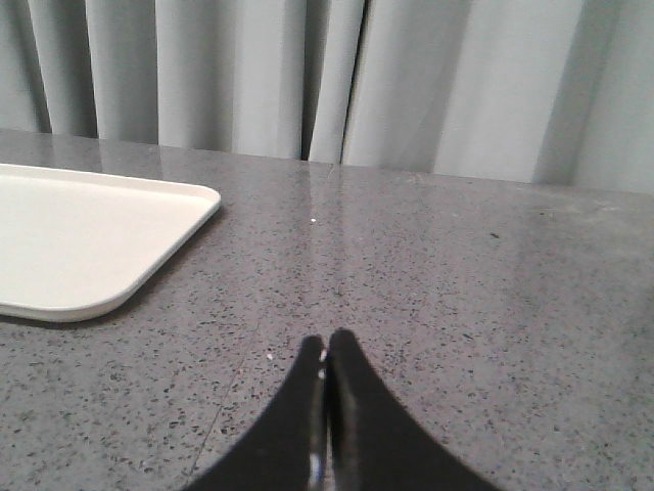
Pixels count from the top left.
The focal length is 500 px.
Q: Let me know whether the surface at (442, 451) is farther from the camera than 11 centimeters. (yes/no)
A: no
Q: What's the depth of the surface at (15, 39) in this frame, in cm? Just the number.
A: 65
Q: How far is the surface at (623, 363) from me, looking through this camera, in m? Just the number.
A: 0.29
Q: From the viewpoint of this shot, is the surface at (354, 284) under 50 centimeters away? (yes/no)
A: yes
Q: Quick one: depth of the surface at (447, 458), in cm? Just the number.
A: 7
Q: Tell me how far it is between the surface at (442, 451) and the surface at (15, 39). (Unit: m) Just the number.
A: 0.76
